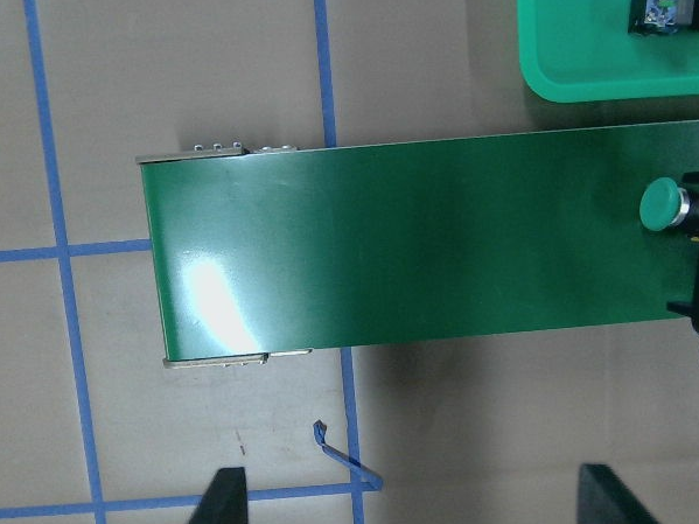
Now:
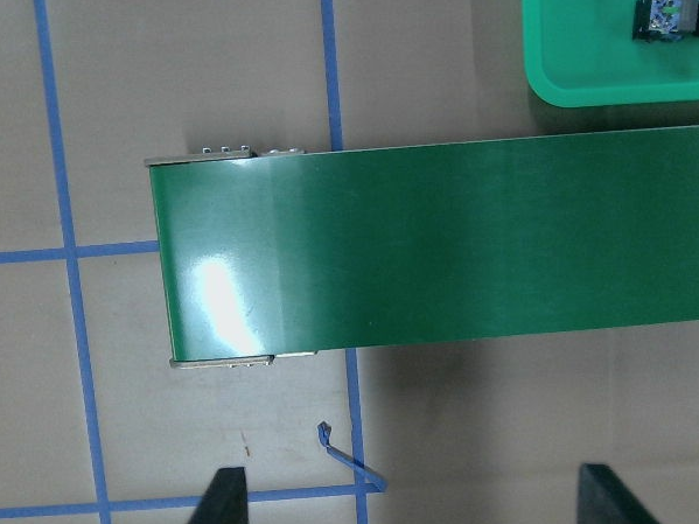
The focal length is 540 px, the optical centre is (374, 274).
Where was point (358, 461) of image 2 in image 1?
[354, 460]
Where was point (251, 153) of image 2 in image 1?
[243, 150]
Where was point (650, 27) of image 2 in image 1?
[646, 20]
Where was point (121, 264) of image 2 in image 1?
[114, 262]
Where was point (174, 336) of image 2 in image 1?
[167, 335]
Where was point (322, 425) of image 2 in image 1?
[318, 424]
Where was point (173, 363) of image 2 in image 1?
[166, 362]
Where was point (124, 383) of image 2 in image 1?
[118, 382]
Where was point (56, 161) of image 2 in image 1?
[47, 159]
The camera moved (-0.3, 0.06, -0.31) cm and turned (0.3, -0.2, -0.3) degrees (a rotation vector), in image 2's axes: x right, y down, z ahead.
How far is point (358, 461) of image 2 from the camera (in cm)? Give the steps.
In image 1: (354, 460)
Lens distortion: small
Corrected for the turn = (354, 460) rotated by (-0.3, 0.2, 0.3) degrees = (355, 463)
Parallax in x = 355 - 358 = -3 px, too small to triangulate
Estimated depth ≈ 50.4 cm
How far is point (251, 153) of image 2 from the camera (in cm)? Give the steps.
In image 1: (243, 150)
Lens distortion: small
Corrected for the turn = (243, 150) rotated by (-0.3, 0.2, 0.3) degrees = (246, 152)
Parallax in x = 246 - 251 = -5 px, too small to triangulate
Estimated depth ≈ 40.3 cm
